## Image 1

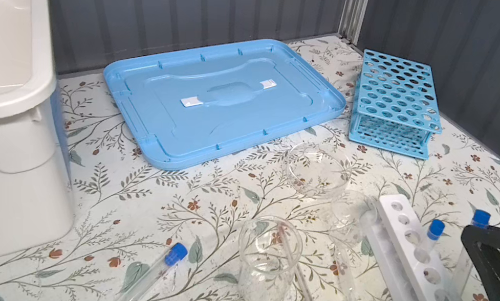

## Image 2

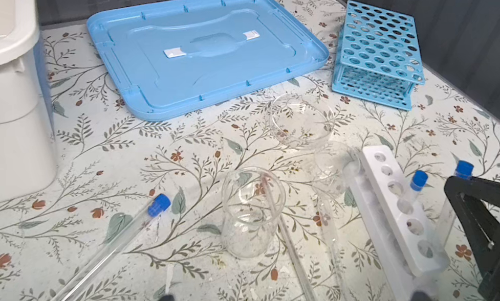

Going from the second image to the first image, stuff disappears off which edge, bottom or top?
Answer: bottom
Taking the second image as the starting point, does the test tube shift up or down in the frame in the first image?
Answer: down
